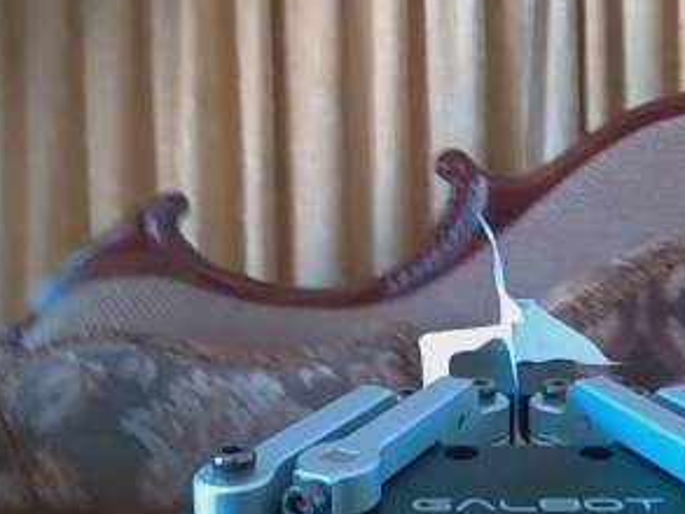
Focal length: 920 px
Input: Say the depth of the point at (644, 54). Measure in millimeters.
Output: The depth is 2137 millimeters.
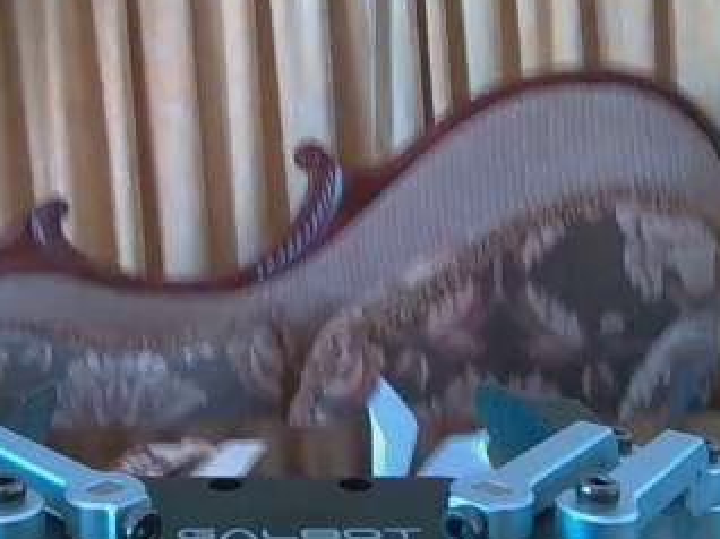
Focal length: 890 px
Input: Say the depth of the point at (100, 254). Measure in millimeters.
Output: The depth is 2359 millimeters.
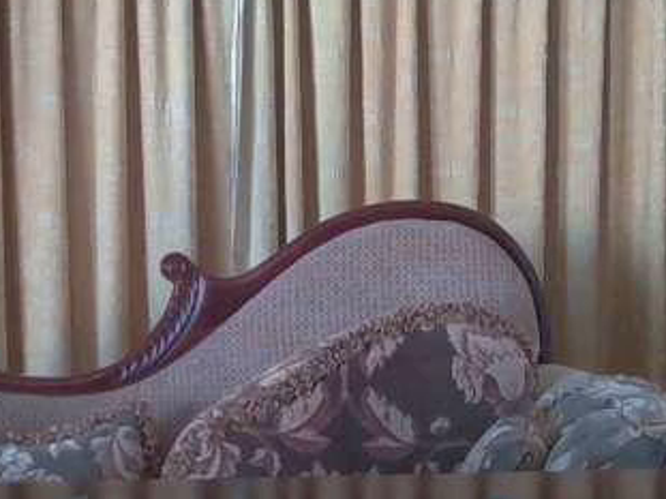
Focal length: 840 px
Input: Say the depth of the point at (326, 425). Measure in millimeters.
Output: The depth is 1531 millimeters.
